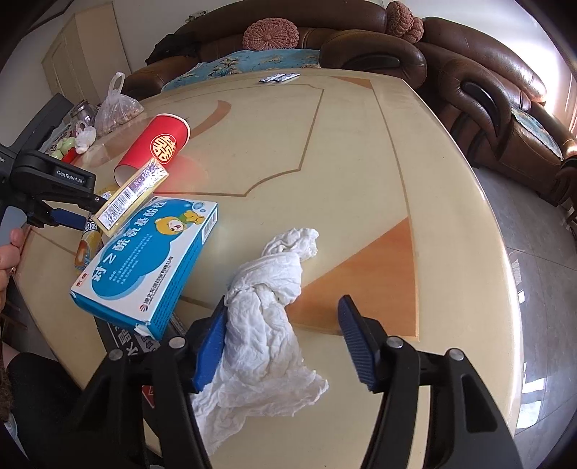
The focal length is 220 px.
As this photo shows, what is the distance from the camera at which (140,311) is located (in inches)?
3.22

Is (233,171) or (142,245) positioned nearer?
(142,245)

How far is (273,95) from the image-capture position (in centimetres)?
35.0

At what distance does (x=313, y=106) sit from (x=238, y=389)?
1.181 ft

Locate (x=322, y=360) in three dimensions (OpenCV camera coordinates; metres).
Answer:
(0.020, 0.066, 0.111)

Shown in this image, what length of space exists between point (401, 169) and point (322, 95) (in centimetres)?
23.9

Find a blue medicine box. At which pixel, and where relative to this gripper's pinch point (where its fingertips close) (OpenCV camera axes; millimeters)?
(151, 260), offset (-75, -27, -23)

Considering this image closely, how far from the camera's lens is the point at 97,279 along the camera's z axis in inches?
3.47

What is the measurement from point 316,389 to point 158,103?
74.1 centimetres

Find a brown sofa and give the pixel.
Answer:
[468,83]

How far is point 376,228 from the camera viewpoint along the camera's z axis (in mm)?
158

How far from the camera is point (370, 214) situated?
0.166m

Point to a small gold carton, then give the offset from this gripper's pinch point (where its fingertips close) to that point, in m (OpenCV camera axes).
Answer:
[130, 198], offset (-0.103, -0.066, -0.012)

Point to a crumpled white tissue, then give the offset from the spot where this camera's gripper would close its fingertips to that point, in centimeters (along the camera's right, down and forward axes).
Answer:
(267, 325), offset (-1.0, 0.3, -2.8)

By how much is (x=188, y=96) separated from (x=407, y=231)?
60.4 centimetres

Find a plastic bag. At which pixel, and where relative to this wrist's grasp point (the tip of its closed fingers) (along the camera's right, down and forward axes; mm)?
(117, 108), offset (-496, -433, 286)

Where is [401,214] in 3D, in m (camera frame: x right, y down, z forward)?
(0.094, -0.024, 0.163)

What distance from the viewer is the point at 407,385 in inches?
1.95

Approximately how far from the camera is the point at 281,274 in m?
0.117

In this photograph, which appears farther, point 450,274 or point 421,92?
point 421,92

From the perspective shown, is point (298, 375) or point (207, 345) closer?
point (207, 345)

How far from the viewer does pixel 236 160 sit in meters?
0.225
